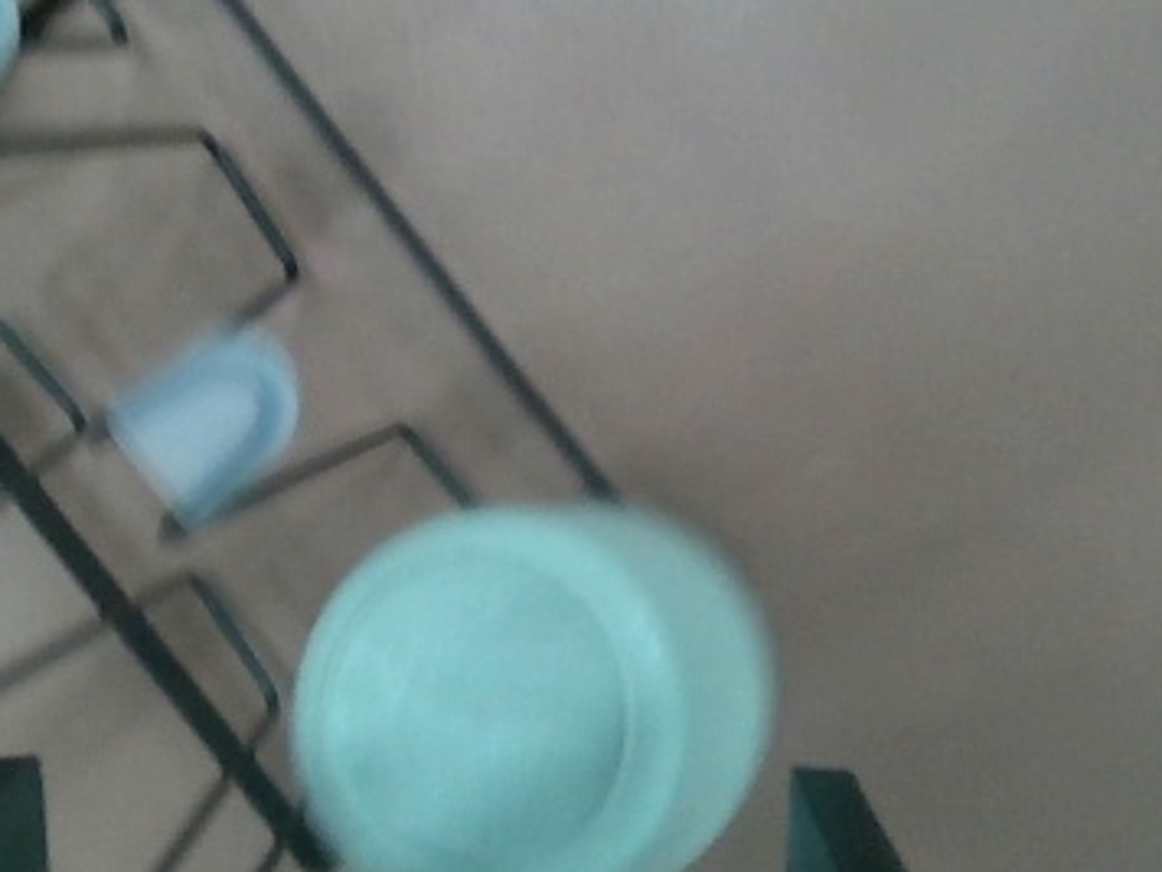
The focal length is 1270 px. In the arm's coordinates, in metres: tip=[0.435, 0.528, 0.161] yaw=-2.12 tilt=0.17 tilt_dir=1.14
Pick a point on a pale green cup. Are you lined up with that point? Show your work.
Pale green cup: at (530, 703)
Going straight down, the gripper lands at: (501, 636)
Offset right in the picture ≈ 0.006 m
Offset up in the picture ≈ -0.009 m
Picture right, in the arm's axes = (cos(yaw), sin(yaw)) = (cos(-2.12), sin(-2.12)) = (-0.522, -0.853)
Picture up, in the arm's axes = (-sin(yaw), cos(yaw)) = (0.853, -0.522)
Move = offset right × picture right + offset up × picture up = 0.006 × (-0.522, -0.853) + (-0.009) × (0.853, -0.522) = (-0.011, 0.000) m
New position = tip + move = (0.435, 0.528) + (-0.011, 0.000) = (0.424, 0.528) m
Distance to move = √((-0.011)² + 0.000²) = 0.011 m
Lined up (within 0.02 m)? 0.011 < 0.02, so yes
